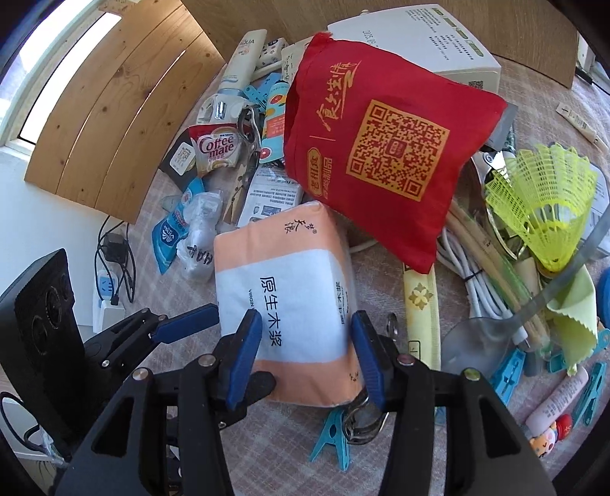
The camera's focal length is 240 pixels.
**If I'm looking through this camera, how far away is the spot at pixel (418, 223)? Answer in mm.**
Approx. 93 millimetres

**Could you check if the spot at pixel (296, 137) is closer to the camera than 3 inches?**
No

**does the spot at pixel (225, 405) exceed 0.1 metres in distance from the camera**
No

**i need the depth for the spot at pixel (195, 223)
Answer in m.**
Approx. 0.199 metres

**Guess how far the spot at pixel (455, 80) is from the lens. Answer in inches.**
Approx. 3.8 inches

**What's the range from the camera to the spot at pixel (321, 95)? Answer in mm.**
Approx. 97 millimetres

